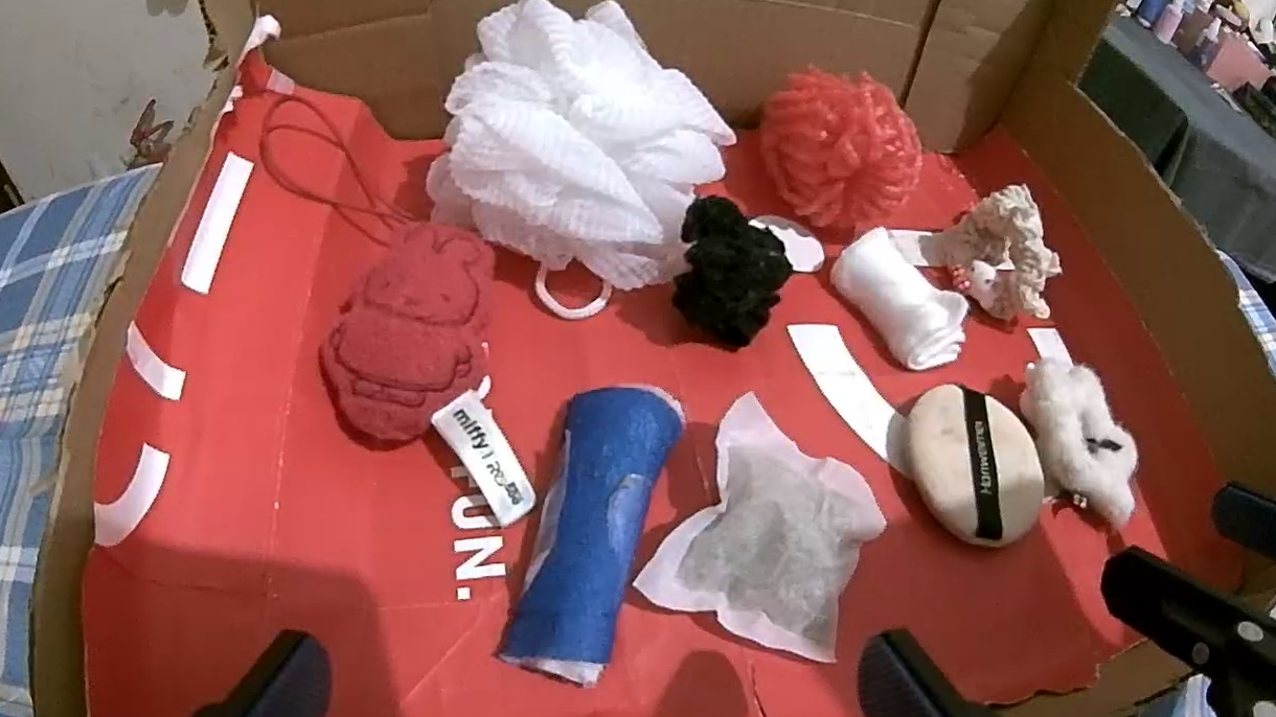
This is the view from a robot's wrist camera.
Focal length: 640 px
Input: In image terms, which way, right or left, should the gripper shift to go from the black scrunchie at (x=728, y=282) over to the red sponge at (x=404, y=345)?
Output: left
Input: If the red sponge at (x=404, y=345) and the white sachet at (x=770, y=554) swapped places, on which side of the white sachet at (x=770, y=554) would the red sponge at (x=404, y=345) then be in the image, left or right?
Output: right
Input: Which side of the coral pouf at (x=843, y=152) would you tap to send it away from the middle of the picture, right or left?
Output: left
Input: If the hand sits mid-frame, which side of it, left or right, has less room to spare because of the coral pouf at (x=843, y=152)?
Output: right
